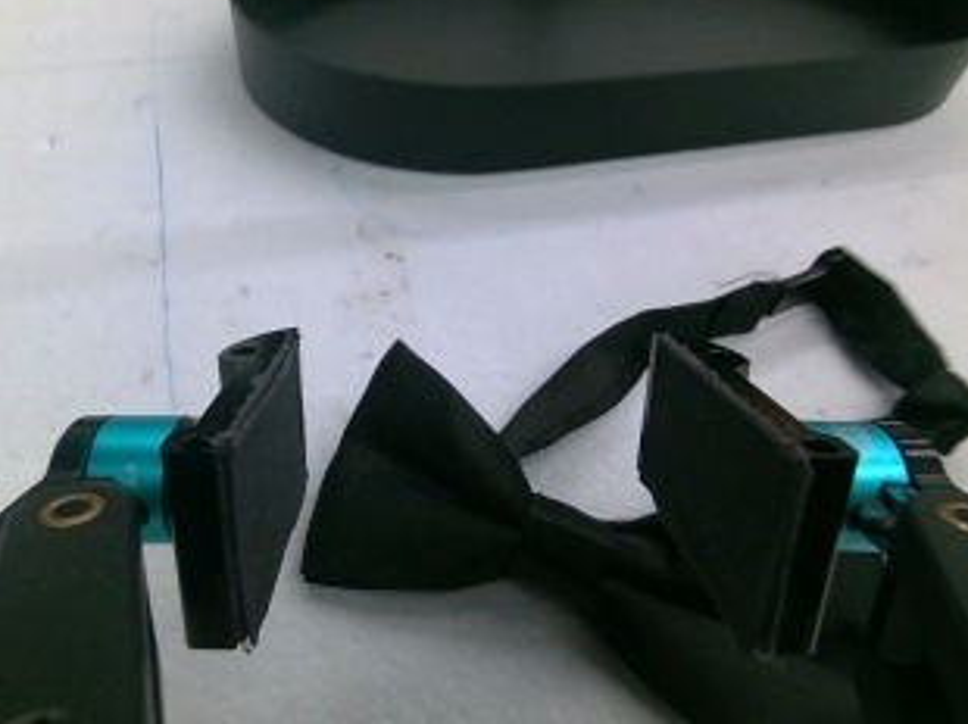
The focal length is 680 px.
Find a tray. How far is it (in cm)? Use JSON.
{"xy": [604, 88], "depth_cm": 20.1}
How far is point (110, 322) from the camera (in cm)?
16.7
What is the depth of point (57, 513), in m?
0.066
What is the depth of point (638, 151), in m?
0.223
